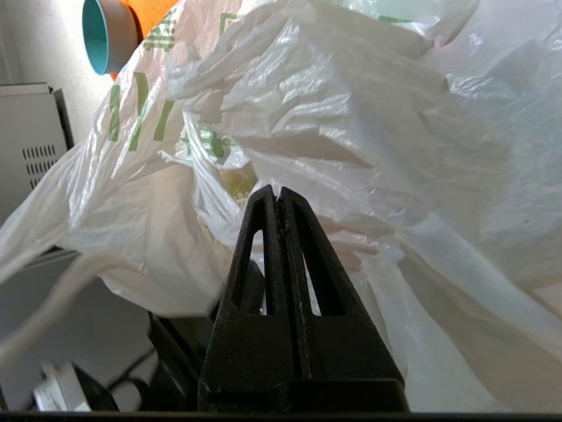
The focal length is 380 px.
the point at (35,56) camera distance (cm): 97.4
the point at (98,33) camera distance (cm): 56.1
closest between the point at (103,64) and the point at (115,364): point at (103,64)
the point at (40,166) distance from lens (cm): 87.4
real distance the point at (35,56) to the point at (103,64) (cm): 61.3
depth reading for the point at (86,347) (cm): 85.7
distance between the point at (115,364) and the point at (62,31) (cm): 77.7
